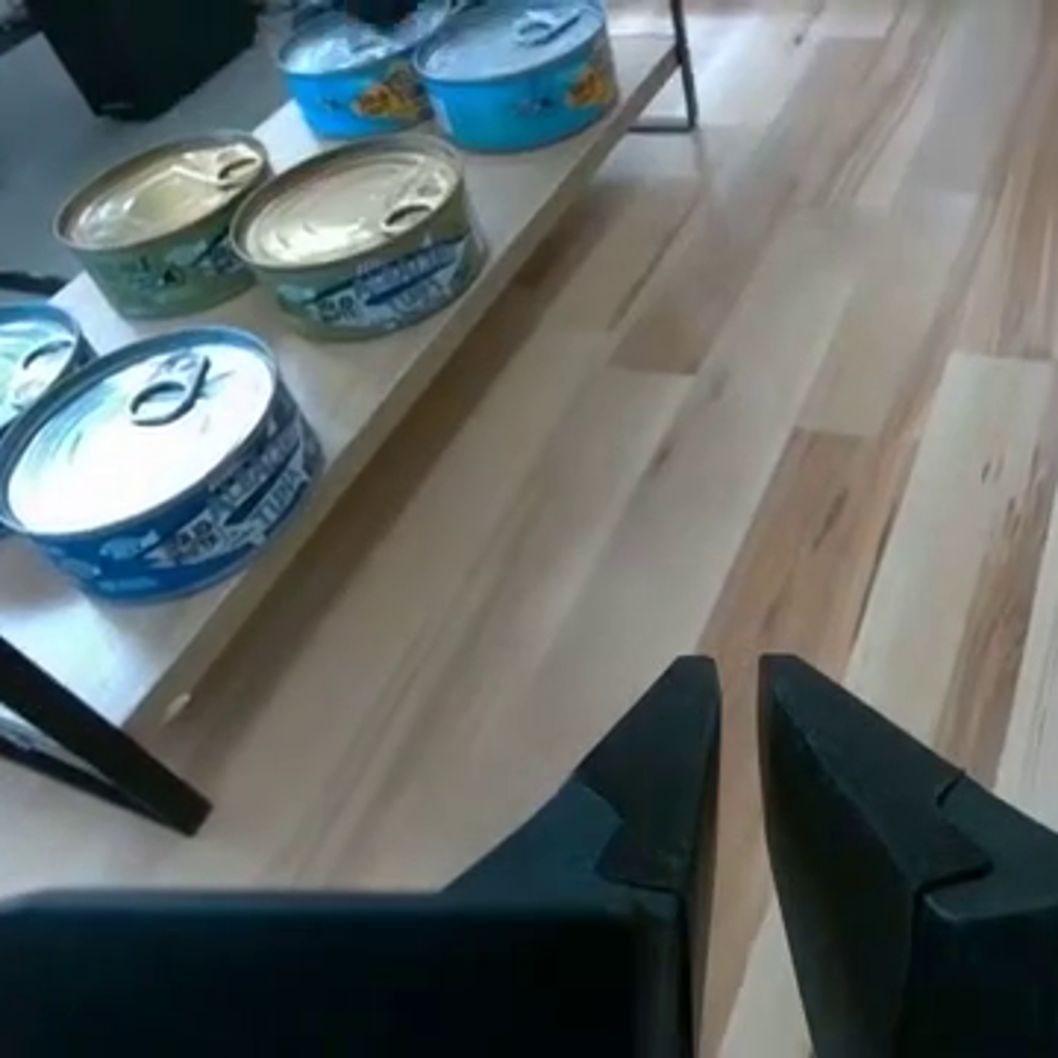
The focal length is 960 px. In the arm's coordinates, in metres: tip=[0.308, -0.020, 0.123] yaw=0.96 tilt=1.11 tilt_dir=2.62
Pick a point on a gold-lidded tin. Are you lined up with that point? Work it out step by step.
Gold-lidded tin: pixel (354, 230)
Where the gripper would land, going straight down: (817, 1042)
Gap right in the picture ≈ -0.126 m
Gap up in the picture ≈ 0.241 m
Picture right, in the arm's axes = (cos(yaw), sin(yaw)) = (cos(0.96), sin(0.96)) = (0.574, 0.819)
Picture up, in the arm's axes = (-sin(yaw), cos(yaw)) = (-0.819, 0.574)
Move = gap right × picture right + gap up × picture up = -0.126 × (0.574, 0.819) + 0.241 × (-0.819, 0.574) = (-0.270, 0.035) m
New position = tip + move = (0.308, -0.020) + (-0.270, 0.035) = (0.038, 0.015) m
Distance to move = √((-0.270)² + 0.035²) = 0.272 m
Lined up (within 0.02 m)? 0.272 ≥ 0.02, so no
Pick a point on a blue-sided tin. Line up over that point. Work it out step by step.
Blue-sided tin: pixel (518, 60)
Where the gripper would land, going straight down: (817, 1042)
Gap right in the picture ≈ -0.077 m
Gap up in the picture ≈ 0.354 m
Picture right, in the arm's axes = (cos(yaw), sin(yaw)) = (cos(0.96), sin(0.96)) = (0.574, 0.819)
Picture up, in the arm's axes = (-sin(yaw), cos(yaw)) = (-0.819, 0.574)
Move = gap right × picture right + gap up × picture up = -0.077 × (0.574, 0.819) + 0.354 × (-0.819, 0.574) = (-0.334, 0.140) m
New position = tip + move = (0.308, -0.020) + (-0.334, 0.140) = (-0.026, 0.120) m
Distance to move = √((-0.334)² + 0.140²) = 0.362 m
Lined up before the move (within 0.02 m)? 0.362 ≥ 0.02, so no
